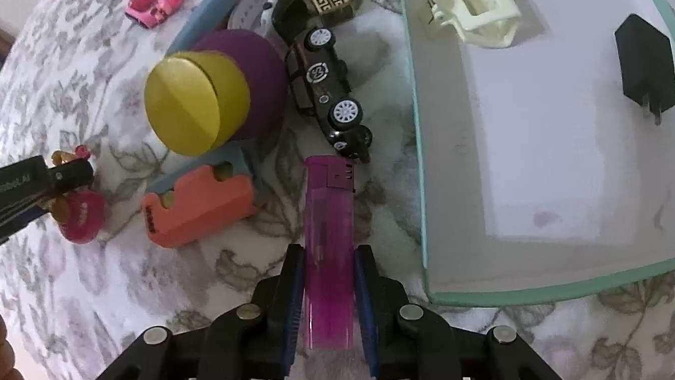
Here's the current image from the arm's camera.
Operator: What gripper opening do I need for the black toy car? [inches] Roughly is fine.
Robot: 1 inch.
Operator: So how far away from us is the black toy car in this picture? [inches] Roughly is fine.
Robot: 5 inches.
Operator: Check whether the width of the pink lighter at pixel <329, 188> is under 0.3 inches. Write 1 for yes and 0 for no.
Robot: 0
